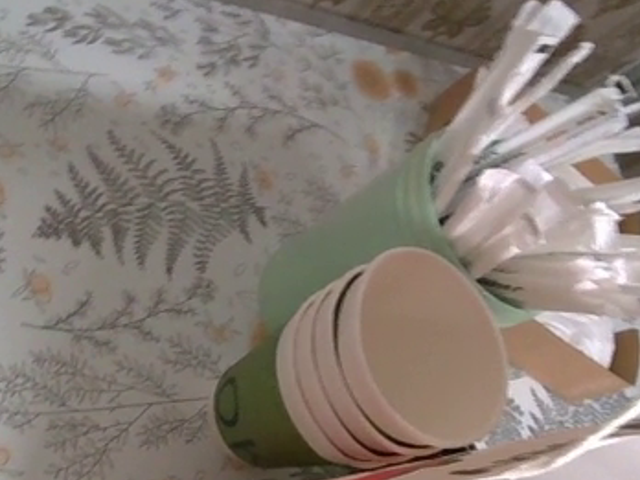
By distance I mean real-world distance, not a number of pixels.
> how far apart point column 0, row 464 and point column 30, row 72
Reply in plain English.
Taking depth into account, point column 0, row 464 and point column 30, row 72 are 23.2 centimeters apart.
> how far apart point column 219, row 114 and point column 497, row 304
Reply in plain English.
Taking depth into account, point column 219, row 114 and point column 497, row 304 are 24.8 centimeters apart.
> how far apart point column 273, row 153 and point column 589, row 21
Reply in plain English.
Taking depth into account, point column 273, row 153 and point column 589, row 21 are 41.2 centimeters apart.
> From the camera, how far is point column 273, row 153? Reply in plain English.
Point column 273, row 153 has a depth from the camera of 51.7 centimeters.
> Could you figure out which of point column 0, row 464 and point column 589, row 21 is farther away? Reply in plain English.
Of point column 0, row 464 and point column 589, row 21, the camera is farther from point column 589, row 21.
